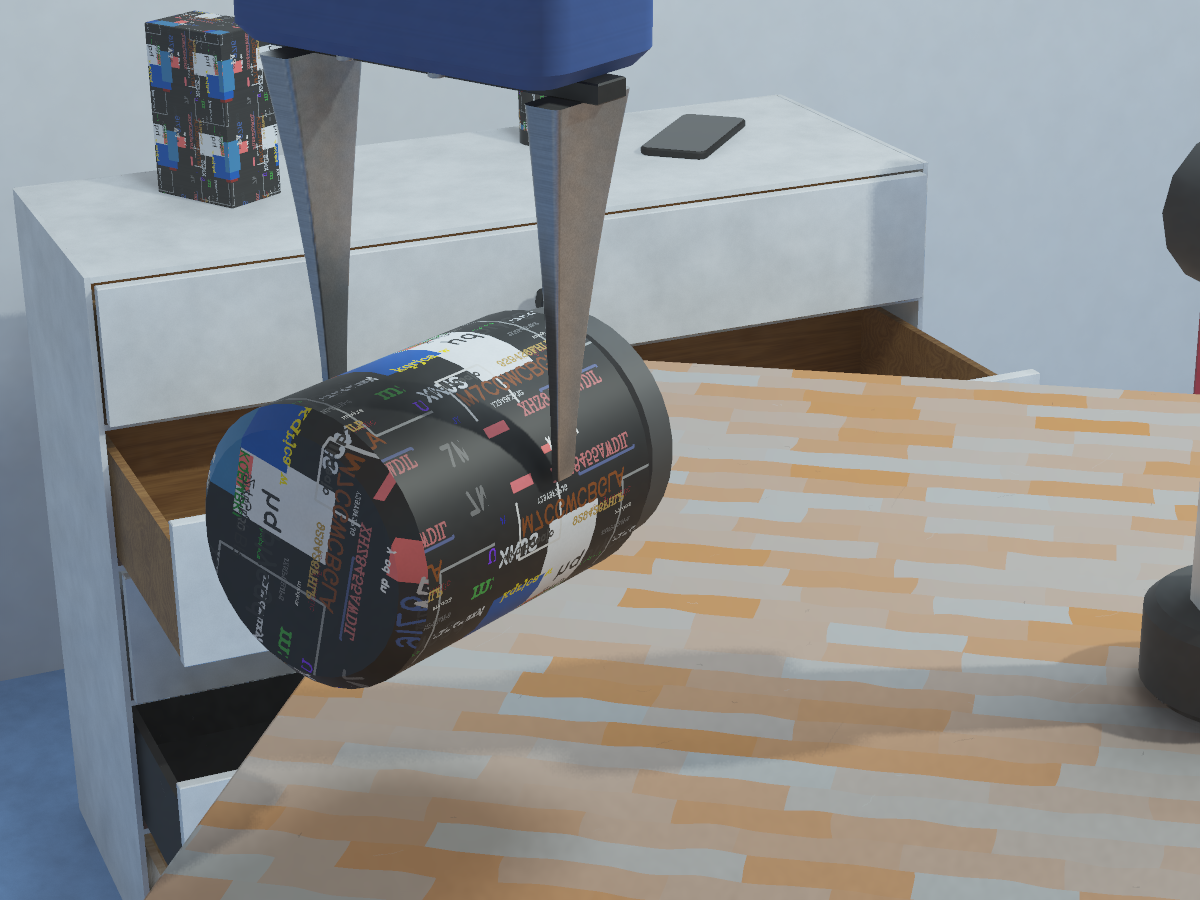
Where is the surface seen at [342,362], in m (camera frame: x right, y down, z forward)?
(-0.081, -0.028, 0.772)

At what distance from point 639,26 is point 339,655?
199 mm

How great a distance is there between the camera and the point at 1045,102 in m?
3.120

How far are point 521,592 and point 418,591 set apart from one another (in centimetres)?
5.6

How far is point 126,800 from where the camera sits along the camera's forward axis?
89.02 inches

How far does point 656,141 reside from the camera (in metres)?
2.386

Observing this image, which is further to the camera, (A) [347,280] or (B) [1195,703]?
(B) [1195,703]

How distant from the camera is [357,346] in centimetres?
214.2

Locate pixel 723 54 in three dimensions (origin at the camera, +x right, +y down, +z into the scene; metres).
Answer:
(0.147, -0.470, 2.912)

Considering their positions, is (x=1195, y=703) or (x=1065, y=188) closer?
(x=1195, y=703)

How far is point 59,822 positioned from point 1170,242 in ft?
6.178

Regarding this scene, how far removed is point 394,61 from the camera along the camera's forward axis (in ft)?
2.242

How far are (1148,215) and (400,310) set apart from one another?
143.5 cm

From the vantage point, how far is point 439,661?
923 millimetres

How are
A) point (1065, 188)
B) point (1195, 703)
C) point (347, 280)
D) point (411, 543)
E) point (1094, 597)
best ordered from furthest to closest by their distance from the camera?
point (1065, 188), point (1094, 597), point (1195, 703), point (347, 280), point (411, 543)

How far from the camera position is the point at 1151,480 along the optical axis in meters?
1.076

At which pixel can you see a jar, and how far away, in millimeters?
(428, 495), 689 millimeters

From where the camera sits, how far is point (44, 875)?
7.941 ft
